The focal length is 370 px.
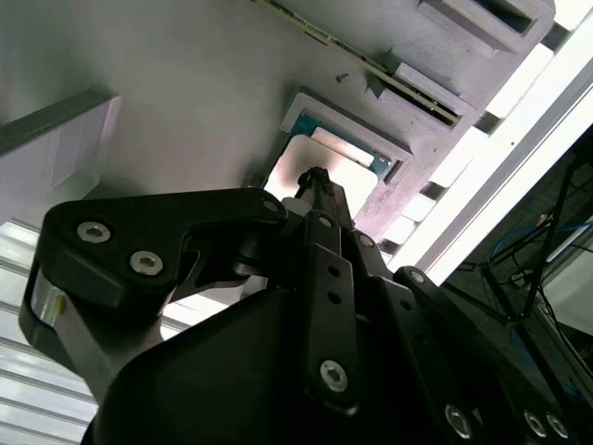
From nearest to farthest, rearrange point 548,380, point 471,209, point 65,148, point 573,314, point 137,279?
point 137,279, point 65,148, point 471,209, point 548,380, point 573,314

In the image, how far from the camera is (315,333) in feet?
0.238

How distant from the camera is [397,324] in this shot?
0.287 ft

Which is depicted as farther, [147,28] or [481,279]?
[481,279]

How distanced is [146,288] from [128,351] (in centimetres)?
1.2

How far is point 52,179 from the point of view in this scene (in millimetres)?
138

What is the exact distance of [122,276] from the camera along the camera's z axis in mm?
69

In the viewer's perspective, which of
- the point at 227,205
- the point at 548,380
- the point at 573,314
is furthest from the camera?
the point at 573,314

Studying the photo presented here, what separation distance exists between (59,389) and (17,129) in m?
0.263

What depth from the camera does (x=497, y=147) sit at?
0.566 feet

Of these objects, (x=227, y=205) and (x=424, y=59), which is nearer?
(x=227, y=205)

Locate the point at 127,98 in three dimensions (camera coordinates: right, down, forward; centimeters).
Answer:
(-7.4, -5.3, 16.1)

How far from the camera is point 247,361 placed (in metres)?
0.069

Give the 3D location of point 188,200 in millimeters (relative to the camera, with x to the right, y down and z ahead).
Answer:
(-29, -5, 100)

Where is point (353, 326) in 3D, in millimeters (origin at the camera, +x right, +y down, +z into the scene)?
(13, 24, 81)

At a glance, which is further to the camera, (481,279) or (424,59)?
(481,279)

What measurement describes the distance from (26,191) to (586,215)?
1.395m

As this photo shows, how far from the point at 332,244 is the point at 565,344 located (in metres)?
1.089

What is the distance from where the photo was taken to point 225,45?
148 mm

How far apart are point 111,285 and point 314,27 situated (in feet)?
0.360

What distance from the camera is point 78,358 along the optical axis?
7.3 centimetres

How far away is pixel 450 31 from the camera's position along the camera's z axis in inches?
5.56
